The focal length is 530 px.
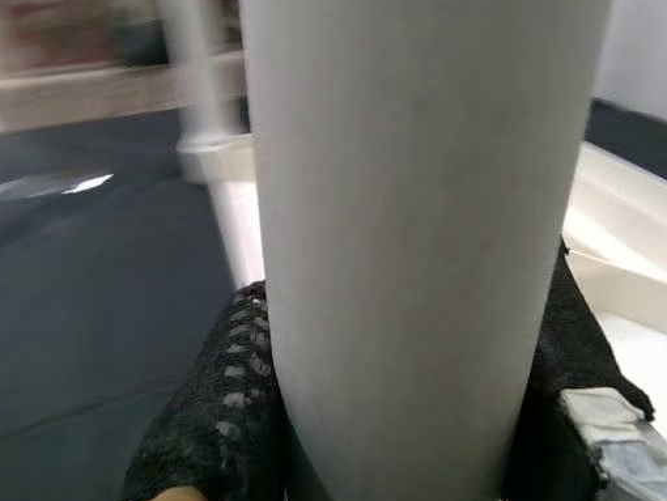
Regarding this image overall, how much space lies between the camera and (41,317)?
0.344 m

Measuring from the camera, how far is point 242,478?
0.056 meters

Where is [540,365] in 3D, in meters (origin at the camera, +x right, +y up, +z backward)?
(0.025, -0.014, -0.063)

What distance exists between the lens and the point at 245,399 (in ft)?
0.202

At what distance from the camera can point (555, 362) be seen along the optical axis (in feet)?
0.204

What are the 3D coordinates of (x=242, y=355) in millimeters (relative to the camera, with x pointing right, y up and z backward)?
(-11, -13, -67)

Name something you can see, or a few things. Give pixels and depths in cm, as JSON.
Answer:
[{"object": "leg", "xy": [425, 216], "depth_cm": 5.3}]

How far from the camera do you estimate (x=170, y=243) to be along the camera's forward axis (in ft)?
1.373

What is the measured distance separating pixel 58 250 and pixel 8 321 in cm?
8.9

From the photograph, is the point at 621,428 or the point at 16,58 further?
the point at 16,58

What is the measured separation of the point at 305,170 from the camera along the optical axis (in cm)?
5.5

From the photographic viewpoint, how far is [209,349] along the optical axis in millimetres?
69

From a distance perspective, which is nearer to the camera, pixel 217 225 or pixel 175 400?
pixel 175 400

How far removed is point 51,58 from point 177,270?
0.795m

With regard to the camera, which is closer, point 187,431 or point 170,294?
point 187,431

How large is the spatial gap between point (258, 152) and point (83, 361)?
11.55 inches

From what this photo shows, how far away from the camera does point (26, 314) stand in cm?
34.6

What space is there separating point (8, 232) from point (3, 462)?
259 mm
